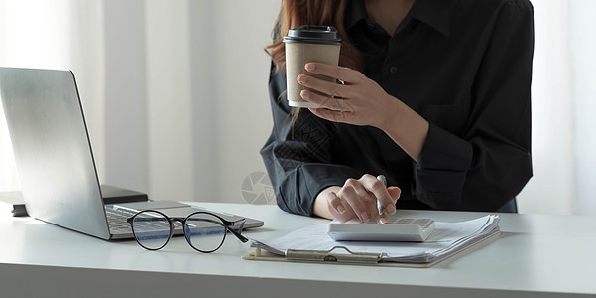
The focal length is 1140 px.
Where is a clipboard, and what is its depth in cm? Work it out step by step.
Pixel: (353, 255)
Edge pixels: (242, 257), (498, 237)
Size in the image = sqrt((498 - 242)^2 + (257 - 237)^2) = 257 px
True size: about 30.4 cm
Depth = focal length * true size / size in the image = 1140 * 30.4 / 257 = 134.8 cm
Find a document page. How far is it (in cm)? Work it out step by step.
Pixel: (392, 250)
Edge pixels: (253, 246), (497, 232)
Size in the image = sqrt((497 - 253)^2 + (246 - 232)^2) = 244 px
True size: about 31.2 cm
Depth = focal length * true size / size in the image = 1140 * 31.2 / 244 = 145.8 cm
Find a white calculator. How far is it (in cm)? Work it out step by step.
Pixel: (383, 230)
Edge pixels: (327, 231), (433, 229)
Size in the image = sqrt((433 - 327)^2 + (231 - 229)^2) = 106 px
True size: about 13.3 cm
Depth = focal length * true size / size in the image = 1140 * 13.3 / 106 = 143.0 cm
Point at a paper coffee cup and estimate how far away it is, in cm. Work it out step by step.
Pixel: (305, 54)
Edge pixels: (289, 104), (321, 26)
Size in the image = sqrt((321 - 289)^2 + (104 - 26)^2) = 84 px
True size: about 11.7 cm
Depth = focal length * true size / size in the image = 1140 * 11.7 / 84 = 158.8 cm
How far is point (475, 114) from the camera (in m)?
2.020
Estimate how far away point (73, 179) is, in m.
1.527
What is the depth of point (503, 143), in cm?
197.4
